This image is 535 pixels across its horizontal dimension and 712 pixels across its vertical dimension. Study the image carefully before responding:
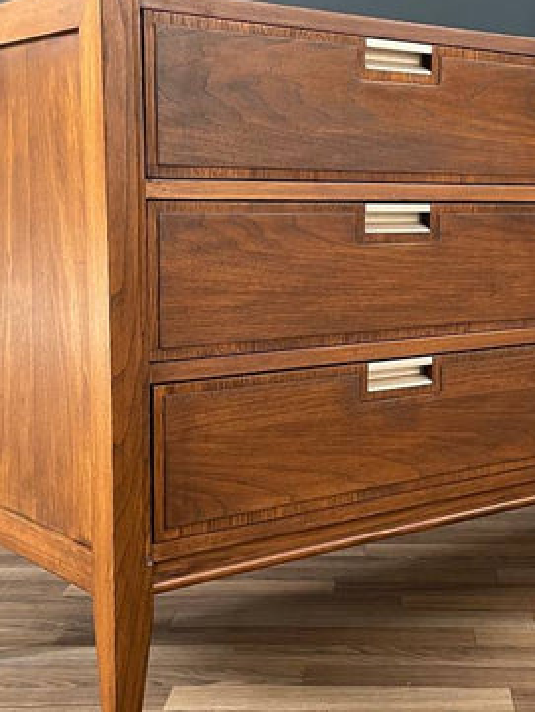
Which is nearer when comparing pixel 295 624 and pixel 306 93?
pixel 306 93

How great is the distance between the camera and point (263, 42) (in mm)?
1191

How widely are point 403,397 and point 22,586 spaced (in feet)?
2.25

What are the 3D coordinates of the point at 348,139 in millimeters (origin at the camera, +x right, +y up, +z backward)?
(83, 223, -1272)

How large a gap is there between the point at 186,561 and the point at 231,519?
6 centimetres

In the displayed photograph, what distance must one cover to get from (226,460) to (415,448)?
0.83 ft

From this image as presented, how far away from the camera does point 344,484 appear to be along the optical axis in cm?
132

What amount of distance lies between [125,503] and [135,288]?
0.64ft

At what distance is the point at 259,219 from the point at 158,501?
29cm

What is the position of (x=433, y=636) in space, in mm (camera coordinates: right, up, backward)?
(203, -343, -1524)

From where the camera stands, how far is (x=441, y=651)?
1472mm

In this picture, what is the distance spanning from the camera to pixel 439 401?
4.56 ft

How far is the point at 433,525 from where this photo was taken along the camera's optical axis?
1.41m

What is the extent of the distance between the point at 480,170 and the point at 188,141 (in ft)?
1.28

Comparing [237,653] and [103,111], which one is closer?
[103,111]

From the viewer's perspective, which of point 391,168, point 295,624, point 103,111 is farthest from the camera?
point 295,624

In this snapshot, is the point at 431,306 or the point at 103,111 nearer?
the point at 103,111

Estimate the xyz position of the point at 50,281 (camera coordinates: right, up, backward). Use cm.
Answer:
(-21, 7, -122)

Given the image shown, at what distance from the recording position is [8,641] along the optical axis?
1.55 meters

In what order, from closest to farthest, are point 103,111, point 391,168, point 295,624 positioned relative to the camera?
point 103,111
point 391,168
point 295,624

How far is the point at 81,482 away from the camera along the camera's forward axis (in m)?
1.20

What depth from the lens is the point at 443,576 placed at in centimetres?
175

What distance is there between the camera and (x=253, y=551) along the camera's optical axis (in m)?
1.27
